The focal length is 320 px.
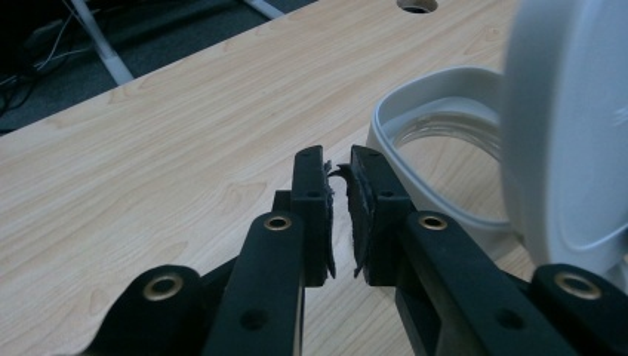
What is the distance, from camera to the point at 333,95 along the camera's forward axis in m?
0.296

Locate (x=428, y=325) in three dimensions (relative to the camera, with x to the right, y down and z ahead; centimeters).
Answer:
(2.5, 3.2, 7.0)

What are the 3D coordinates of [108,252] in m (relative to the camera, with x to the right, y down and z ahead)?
(-0.132, 0.049, 0.206)

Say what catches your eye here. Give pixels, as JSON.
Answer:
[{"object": "clear container", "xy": [436, 162]}]

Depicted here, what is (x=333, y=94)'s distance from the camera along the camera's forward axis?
0.973ft

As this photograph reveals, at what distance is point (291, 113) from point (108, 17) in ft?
5.761

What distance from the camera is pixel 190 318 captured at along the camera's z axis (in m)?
0.056

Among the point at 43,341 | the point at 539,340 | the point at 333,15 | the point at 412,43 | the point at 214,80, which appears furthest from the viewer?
the point at 333,15

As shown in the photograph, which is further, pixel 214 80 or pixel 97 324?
pixel 214 80

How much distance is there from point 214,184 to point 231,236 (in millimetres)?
46

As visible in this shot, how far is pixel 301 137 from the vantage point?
26.5cm

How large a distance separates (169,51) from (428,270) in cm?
157.5

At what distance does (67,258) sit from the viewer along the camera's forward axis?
8.04 inches

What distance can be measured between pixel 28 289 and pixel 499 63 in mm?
425

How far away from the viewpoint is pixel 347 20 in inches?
14.65

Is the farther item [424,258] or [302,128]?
[302,128]

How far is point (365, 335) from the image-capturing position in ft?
0.582

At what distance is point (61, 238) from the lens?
0.697 feet
